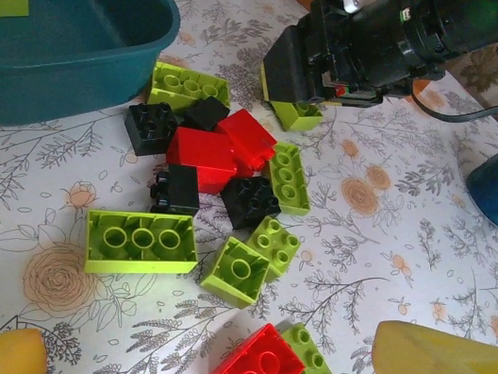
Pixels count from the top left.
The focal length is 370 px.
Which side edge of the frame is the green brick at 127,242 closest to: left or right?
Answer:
Left
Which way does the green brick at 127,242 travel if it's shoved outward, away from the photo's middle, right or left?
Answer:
Left
